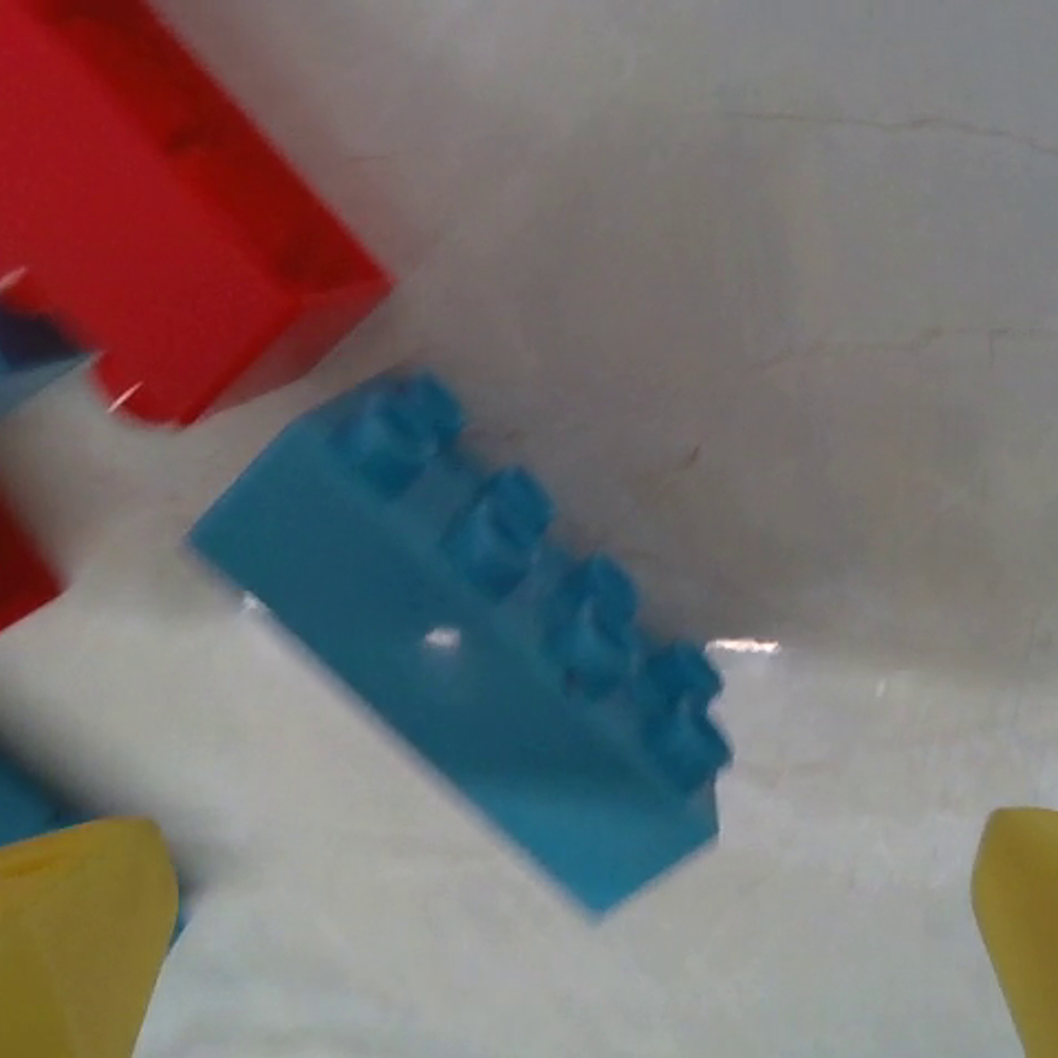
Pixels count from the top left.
Operator: How far is the blue lego brick at column 479, row 640 to the red brick at column 126, row 199?
Robot: Approximately 2.1 in.
Operator: Along the viewing direction, how far away is the red brick at column 126, row 199?
Robot: Approximately 3.1 in.
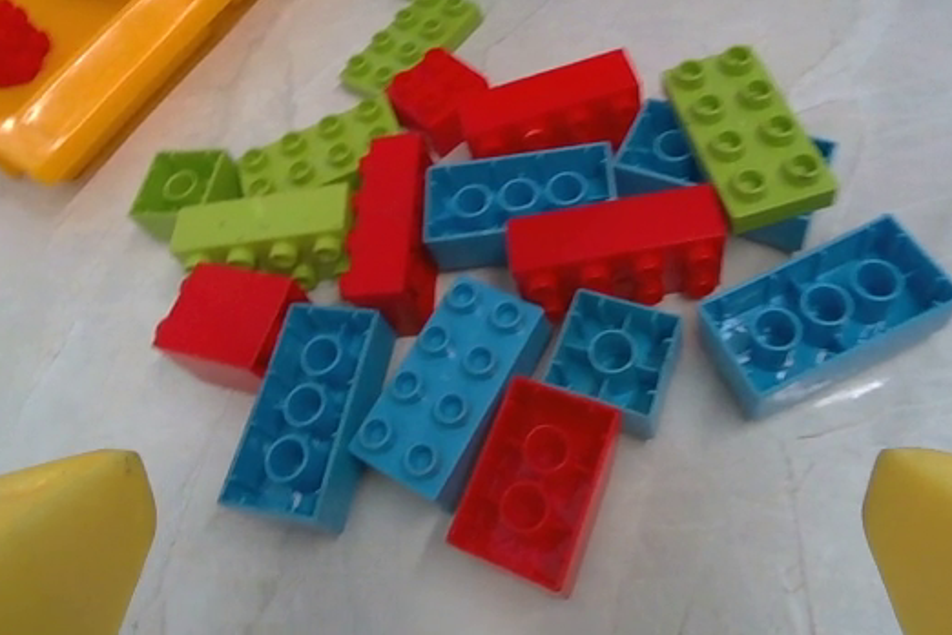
Operator: Along the viewing direction, how far away is the red brick at column 535, row 480?
Robot: Approximately 7.4 in.
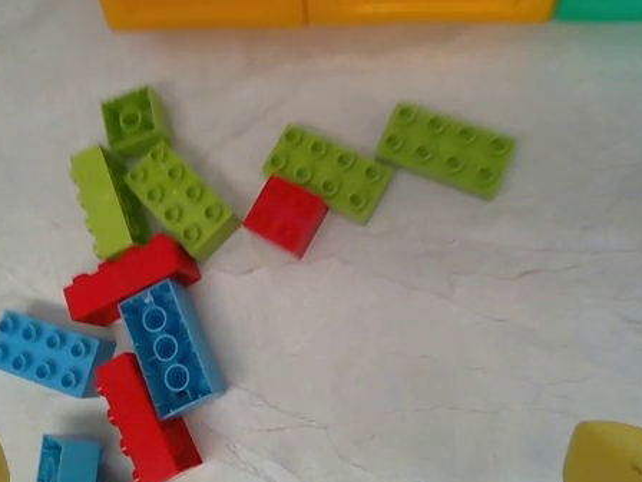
Operator: Along the viewing direction, how far away is the small red brick at column 285, row 215?
Robot: Approximately 11.3 in.
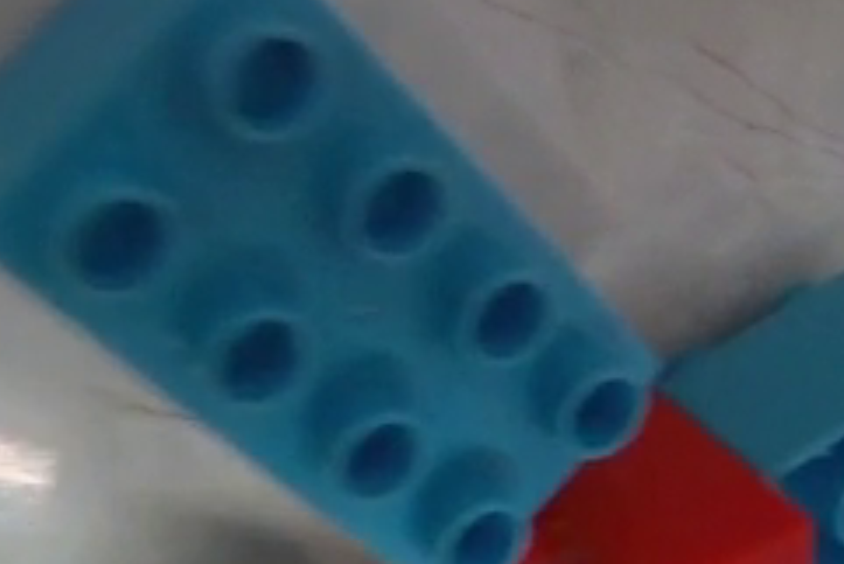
Operator: Along the viewing direction, how far away is the studs-up blue brick at column 313, row 250?
Robot: Approximately 4.4 in.
